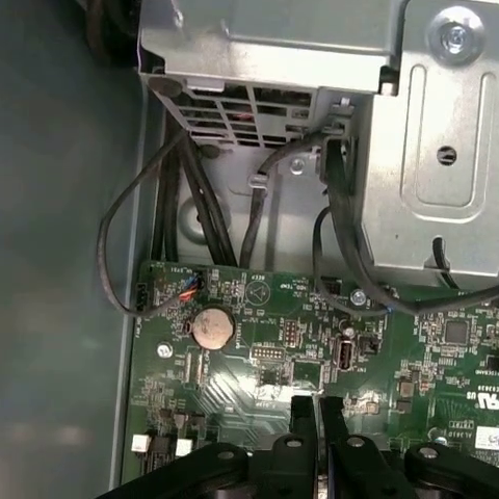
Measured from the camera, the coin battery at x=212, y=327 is 20.1 centimetres away.
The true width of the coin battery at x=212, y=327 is 2.2 centimetres.
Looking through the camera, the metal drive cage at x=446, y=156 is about 12.7 centimetres away.
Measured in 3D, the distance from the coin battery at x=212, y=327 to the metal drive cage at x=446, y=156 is 13.2 centimetres.
